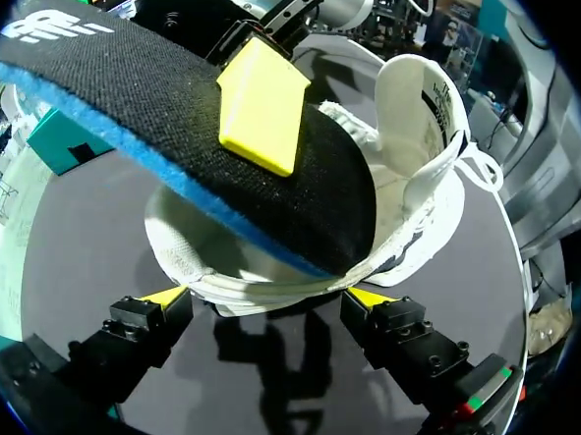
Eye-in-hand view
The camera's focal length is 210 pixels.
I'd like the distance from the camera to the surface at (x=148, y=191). From the viewpoint of this photo, the surface at (x=148, y=191) is 0.222m away.
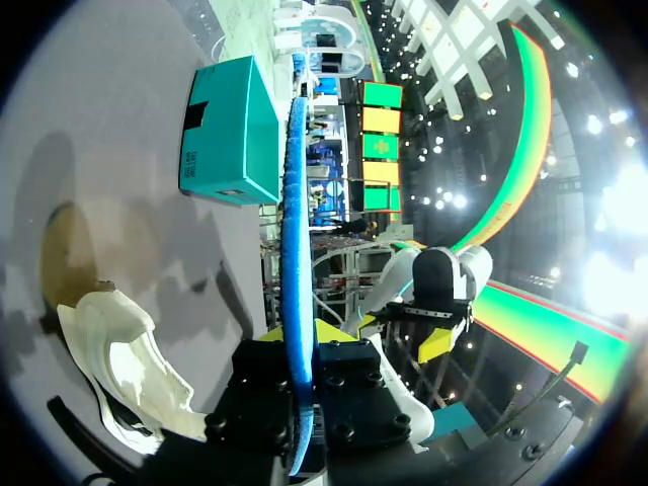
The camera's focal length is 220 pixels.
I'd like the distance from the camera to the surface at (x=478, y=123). From the viewpoint of this photo, the surface at (x=478, y=123) is 3.200m away.
